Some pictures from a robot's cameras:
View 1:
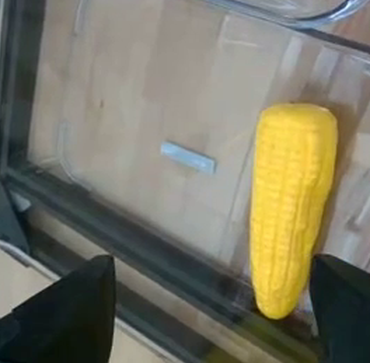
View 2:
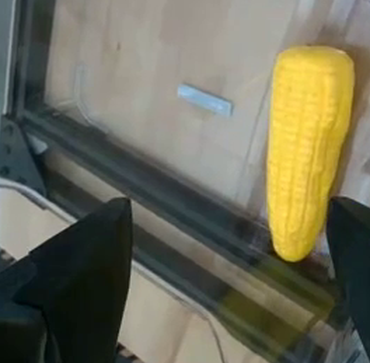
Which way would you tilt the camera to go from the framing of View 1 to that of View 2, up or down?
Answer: down
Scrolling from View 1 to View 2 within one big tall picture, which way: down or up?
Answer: down
